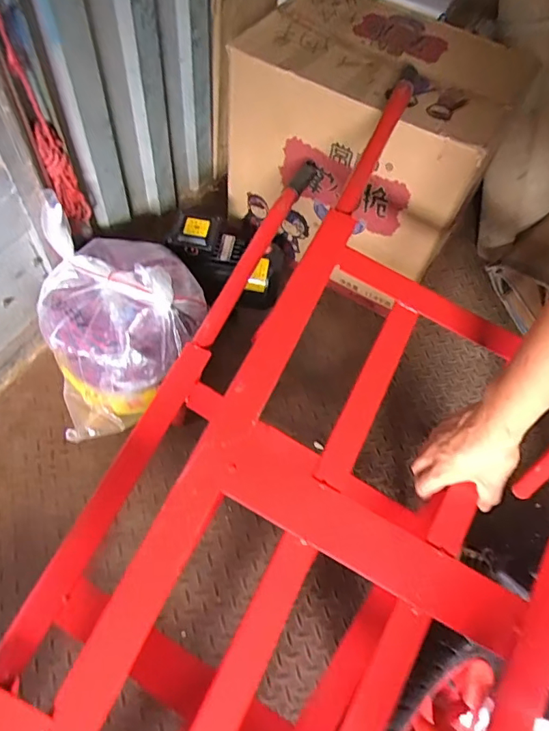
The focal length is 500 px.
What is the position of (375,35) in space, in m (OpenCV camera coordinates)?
(0.219, -0.713, 1.075)

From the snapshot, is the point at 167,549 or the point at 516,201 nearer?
the point at 167,549

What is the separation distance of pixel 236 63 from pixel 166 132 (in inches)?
13.26

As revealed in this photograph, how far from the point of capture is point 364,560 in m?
0.534

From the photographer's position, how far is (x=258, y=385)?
59.8cm

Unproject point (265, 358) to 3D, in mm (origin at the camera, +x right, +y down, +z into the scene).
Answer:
(-12, -8, 620)

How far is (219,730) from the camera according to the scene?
44.9cm

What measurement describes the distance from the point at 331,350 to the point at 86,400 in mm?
594

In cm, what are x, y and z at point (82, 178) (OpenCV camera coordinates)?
(-41.6, -40.5, 106.4)

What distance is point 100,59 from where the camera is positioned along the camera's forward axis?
3.207ft

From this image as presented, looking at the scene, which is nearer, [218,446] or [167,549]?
[167,549]

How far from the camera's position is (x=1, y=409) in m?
1.125

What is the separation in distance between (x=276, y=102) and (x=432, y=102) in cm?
31.4

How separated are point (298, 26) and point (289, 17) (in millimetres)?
28

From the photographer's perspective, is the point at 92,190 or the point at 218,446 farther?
the point at 92,190

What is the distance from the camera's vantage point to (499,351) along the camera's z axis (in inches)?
26.45

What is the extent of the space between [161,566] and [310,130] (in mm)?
1015

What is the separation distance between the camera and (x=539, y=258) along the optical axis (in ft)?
4.103

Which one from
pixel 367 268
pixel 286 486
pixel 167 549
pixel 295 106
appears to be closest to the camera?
pixel 167 549

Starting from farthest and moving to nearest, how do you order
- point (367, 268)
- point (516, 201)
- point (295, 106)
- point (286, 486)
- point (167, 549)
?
point (516, 201), point (295, 106), point (367, 268), point (286, 486), point (167, 549)

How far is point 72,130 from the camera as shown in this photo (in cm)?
99.2

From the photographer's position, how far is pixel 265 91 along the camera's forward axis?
3.402 ft

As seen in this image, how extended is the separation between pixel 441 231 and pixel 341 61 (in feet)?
1.327
